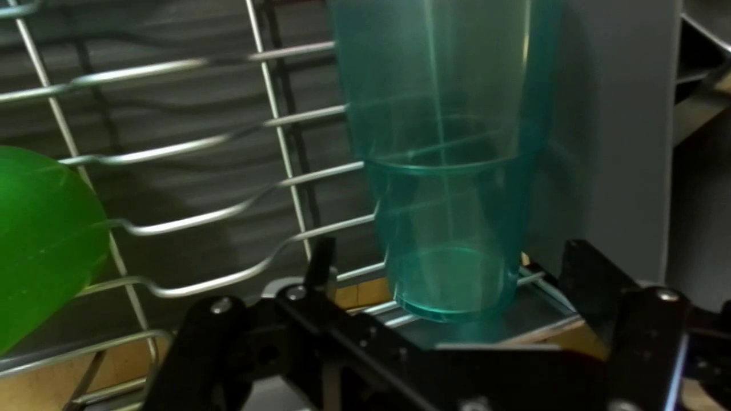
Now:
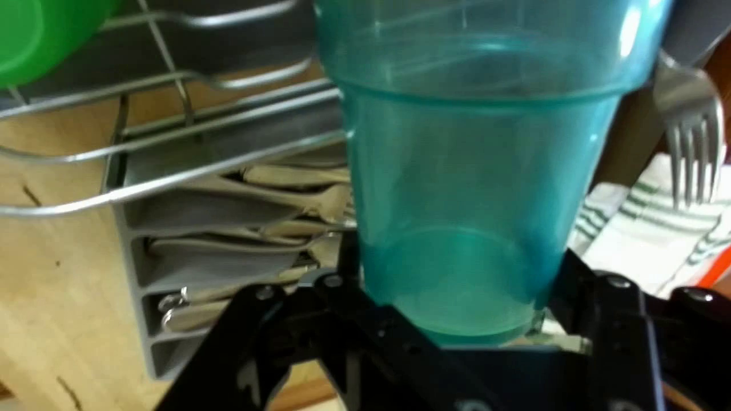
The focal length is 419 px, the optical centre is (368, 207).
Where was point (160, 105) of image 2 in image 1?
[132, 360]
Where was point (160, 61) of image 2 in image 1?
[138, 317]
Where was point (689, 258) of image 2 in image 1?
out of view
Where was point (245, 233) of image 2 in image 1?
out of view
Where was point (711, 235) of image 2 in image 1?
out of view
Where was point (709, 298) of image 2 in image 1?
on the gripper
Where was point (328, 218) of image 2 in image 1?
out of view
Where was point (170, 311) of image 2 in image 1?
out of view
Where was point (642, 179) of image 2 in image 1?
out of view
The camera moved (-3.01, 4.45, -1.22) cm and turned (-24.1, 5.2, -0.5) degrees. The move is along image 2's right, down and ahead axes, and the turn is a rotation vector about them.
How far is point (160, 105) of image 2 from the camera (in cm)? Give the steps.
Match in image 1: (132, 360)
Lens distortion: small
With the camera's turn undone = (132, 360) rotated by (24.1, -5.2, 0.5) degrees = (95, 178)
Shift in y = 178 − 105 = 73 px
Pixels from centre = 178 − 207 = -29 px
Depth = (focal length × move down − pixels from centre × move ahead) / shift = (419 × 4.45 − (-29) × (-1.22)) / 73 = (1864.55 − 35.38) / 73 = 1829.17 / 73 = 25.1 cm
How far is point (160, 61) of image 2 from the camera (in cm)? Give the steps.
Match in image 1: (138, 317)
Lens distortion: small
With the camera's turn undone = (138, 317) rotated by (24.1, -5.2, 0.5) degrees = (91, 136)
Shift in y = 136 − 61 = 75 px
Pixels from centre = 136 − 207 = -71 px
Depth = (focal length × move down − pixels from centre × move ahead) / shift = (419 × 4.45 − (-71) × (-1.22)) / 75 = (1864.55 − 86.62) / 75 = 1777.93 / 75 = 23.7 cm
